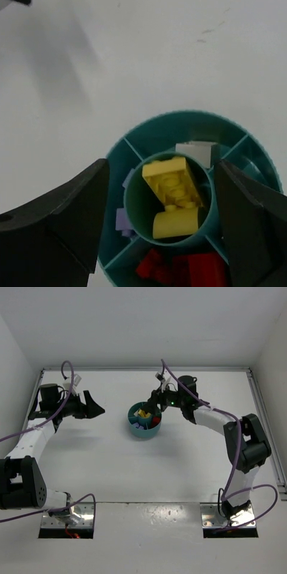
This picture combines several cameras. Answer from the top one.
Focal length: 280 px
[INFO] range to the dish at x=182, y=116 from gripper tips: 9.9 centimeters
